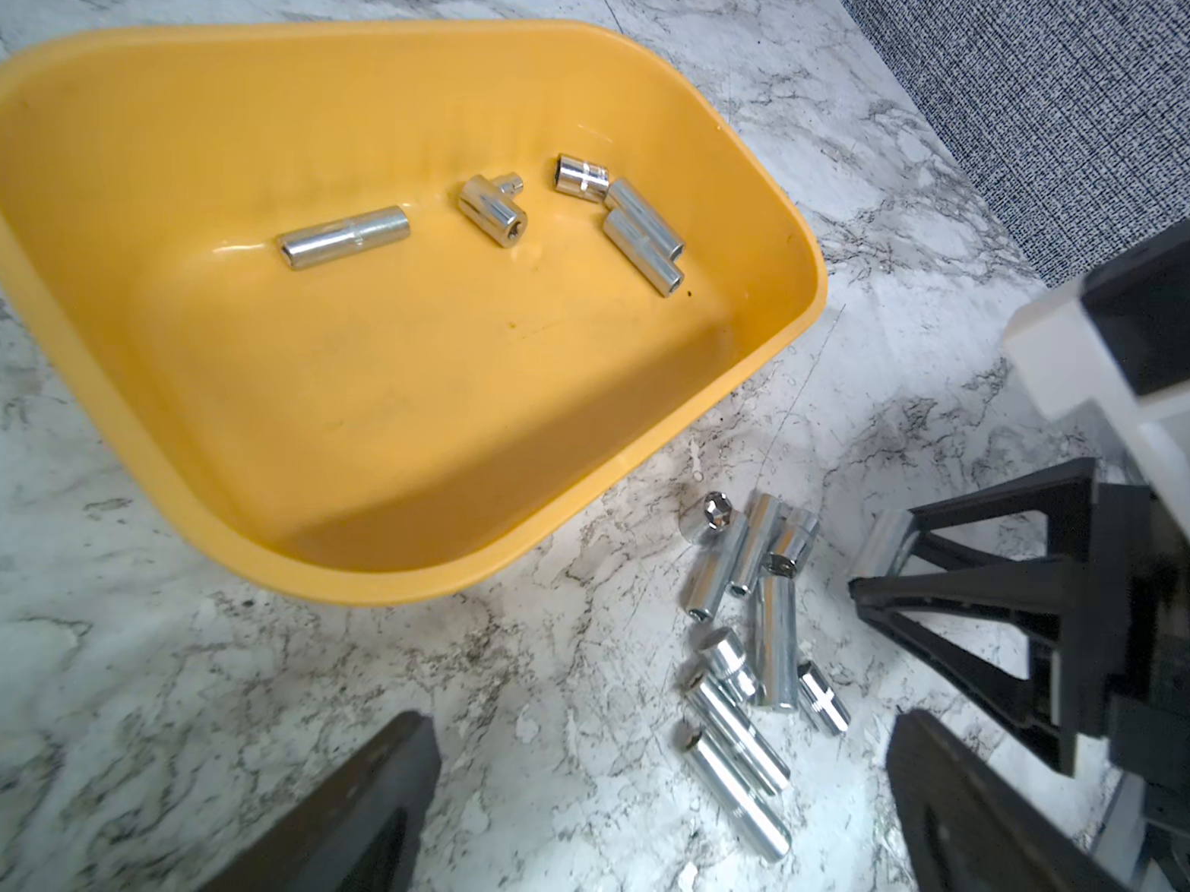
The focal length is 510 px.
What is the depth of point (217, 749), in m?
0.13
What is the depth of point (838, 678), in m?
0.21
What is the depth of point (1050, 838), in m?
0.06
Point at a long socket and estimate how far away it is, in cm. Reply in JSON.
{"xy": [777, 643], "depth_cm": 19.6}
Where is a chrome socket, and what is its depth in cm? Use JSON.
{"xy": [342, 238], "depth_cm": 18.6}
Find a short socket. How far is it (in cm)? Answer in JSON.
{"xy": [828, 713], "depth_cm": 20.2}
